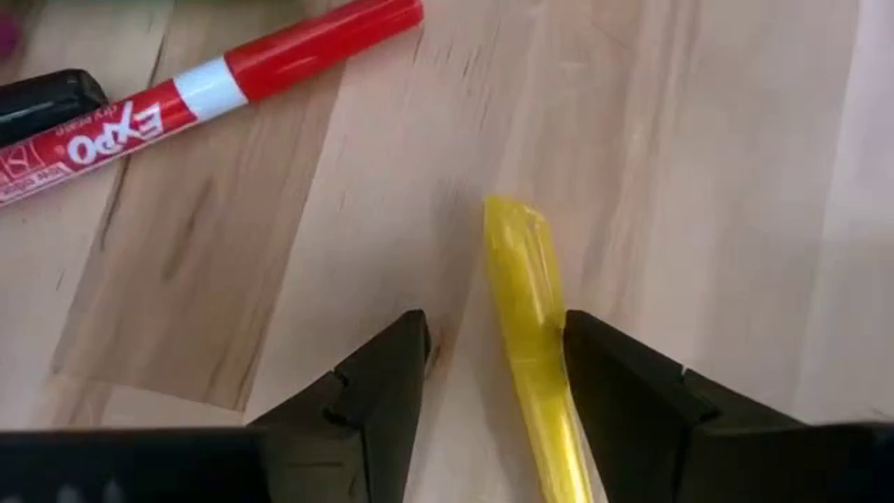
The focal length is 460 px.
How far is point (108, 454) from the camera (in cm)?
3.6
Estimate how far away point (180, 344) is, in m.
0.086
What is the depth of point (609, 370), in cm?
8.0
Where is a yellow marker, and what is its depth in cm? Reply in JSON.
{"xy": [528, 324], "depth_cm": 9.1}
